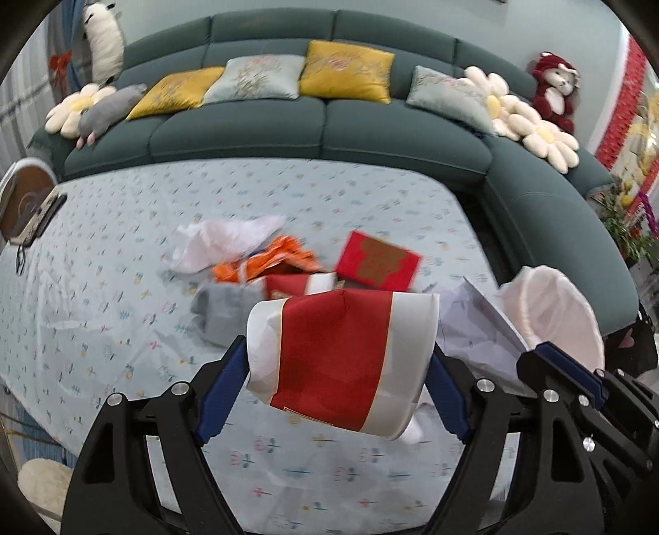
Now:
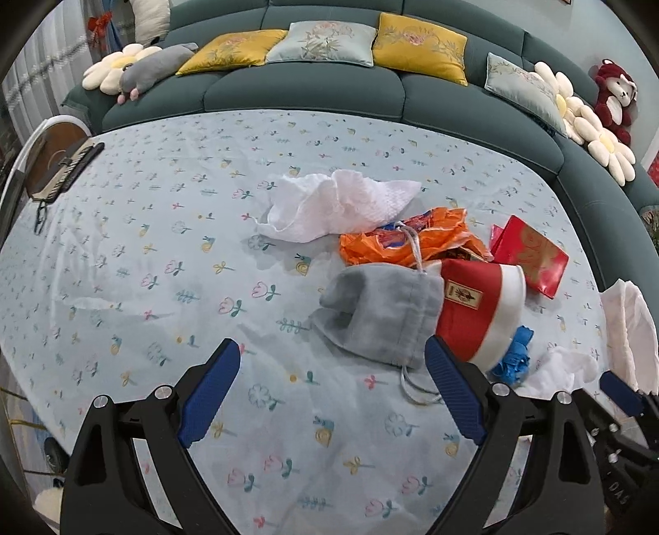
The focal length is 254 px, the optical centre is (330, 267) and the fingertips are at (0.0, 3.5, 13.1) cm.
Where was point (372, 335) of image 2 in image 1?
[219, 330]
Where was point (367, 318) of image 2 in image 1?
[214, 320]
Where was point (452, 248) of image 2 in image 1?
[271, 267]
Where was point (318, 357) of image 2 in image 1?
[197, 347]
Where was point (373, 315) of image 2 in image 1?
[217, 317]
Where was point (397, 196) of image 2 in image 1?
[260, 231]
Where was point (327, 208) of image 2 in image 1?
[205, 248]
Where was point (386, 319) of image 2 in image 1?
[226, 319]
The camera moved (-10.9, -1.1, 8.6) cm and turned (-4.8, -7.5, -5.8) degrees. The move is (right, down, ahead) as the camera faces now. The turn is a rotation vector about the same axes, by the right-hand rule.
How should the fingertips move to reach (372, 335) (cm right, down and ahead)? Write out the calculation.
Match in image 1: (219, 330)
Lens distortion: too large to triangulate
Depth ~ 15.8 cm
Right of the camera ~ 2.7 cm
Down from the camera ~ 4.4 cm
From the fingertips = (right, down, depth) - fingertips = (2.7, 4.4, 15.8) - (0.0, 3.5, 13.1) = (2.7, 0.9, 2.7) cm
Is that point where the fingertips would close? no
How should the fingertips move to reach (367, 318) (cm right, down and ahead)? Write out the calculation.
Match in image 1: (214, 320)
Lens distortion: too large to triangulate
Depth ~ 15.4 cm
Right of the camera = (x - centre x) * depth / focal length = (367 - 330) * 15.4 / 254 = 2.2 cm
Down from the camera = (y - centre y) * depth / focal length = (318 - 267) * 15.4 / 254 = 3.1 cm
From the fingertips = (right, down, depth) - fingertips = (2.2, 3.1, 15.4) - (0.0, 3.5, 13.1) = (2.2, -0.4, 2.3) cm
Is that point where the fingertips would close? no
